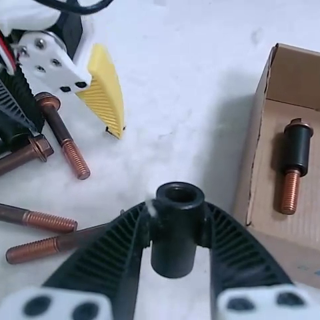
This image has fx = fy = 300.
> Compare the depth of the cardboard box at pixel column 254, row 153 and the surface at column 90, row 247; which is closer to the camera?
the surface at column 90, row 247
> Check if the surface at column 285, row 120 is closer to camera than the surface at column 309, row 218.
no
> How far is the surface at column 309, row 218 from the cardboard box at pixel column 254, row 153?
6.7 cm
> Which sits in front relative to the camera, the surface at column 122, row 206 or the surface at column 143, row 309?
the surface at column 143, row 309
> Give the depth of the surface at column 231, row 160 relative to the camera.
21.5 cm
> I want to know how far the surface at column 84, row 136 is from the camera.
22.6 cm
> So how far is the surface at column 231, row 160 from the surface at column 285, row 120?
6.0 cm
